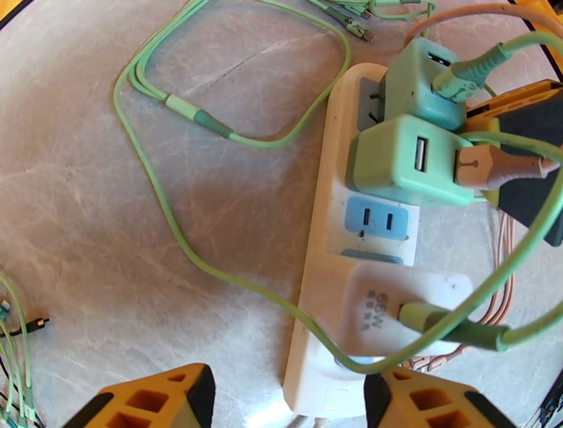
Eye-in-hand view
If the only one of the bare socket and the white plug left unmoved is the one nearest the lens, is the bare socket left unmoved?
No.
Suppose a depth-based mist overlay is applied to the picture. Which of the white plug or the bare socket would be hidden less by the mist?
The white plug.
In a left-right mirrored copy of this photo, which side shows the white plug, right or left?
Left.
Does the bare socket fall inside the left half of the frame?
No.
